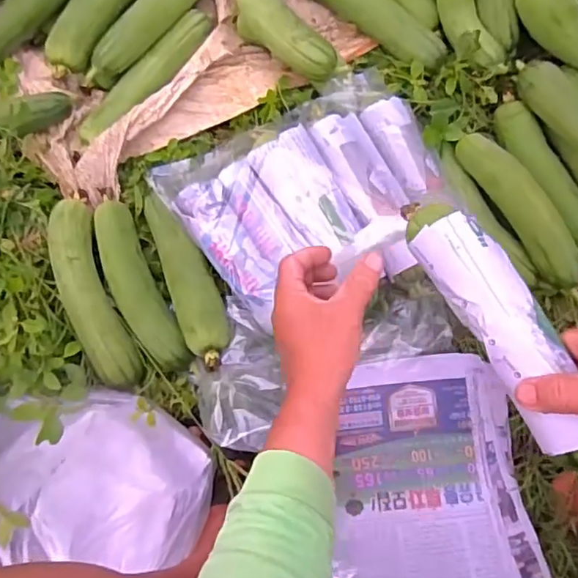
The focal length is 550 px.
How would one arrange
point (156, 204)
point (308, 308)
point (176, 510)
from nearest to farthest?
point (308, 308) < point (176, 510) < point (156, 204)

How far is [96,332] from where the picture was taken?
2.153 feet

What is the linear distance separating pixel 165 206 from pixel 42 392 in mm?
261

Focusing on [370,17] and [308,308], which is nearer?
[308,308]

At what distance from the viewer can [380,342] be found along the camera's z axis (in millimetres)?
669

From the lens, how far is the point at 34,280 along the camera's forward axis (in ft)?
2.246

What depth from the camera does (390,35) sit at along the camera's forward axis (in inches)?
29.43

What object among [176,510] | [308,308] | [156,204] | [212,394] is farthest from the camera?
[156,204]

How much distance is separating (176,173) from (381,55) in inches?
12.94

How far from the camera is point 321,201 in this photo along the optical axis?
2.025 feet

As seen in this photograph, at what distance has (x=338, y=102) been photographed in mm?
704

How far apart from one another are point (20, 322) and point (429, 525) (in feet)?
1.747

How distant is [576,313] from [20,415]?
2.146 feet

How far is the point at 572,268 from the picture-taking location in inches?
25.48

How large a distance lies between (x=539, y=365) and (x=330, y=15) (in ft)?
1.968

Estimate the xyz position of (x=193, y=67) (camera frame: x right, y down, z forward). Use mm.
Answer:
(-130, -301, 748)

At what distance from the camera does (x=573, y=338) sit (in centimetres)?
42.2

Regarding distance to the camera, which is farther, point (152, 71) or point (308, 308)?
point (152, 71)

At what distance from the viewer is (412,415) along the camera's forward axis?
2.164 feet

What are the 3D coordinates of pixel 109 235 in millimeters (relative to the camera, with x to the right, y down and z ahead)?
(-225, -67, 693)

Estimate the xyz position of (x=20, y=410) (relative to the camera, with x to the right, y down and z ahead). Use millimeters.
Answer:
(-272, 124, 560)

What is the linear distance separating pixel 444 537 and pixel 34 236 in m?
0.627

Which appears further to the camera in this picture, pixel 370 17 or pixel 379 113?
pixel 370 17
